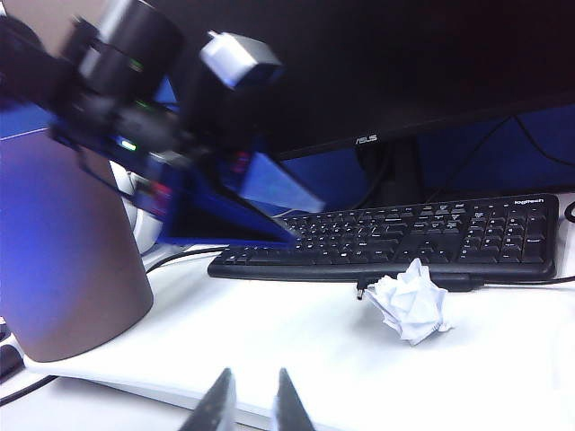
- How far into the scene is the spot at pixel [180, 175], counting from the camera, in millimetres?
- roughly 241 millimeters
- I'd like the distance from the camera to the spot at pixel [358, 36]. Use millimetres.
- roughly 474 millimeters
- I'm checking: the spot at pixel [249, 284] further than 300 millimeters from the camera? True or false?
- true
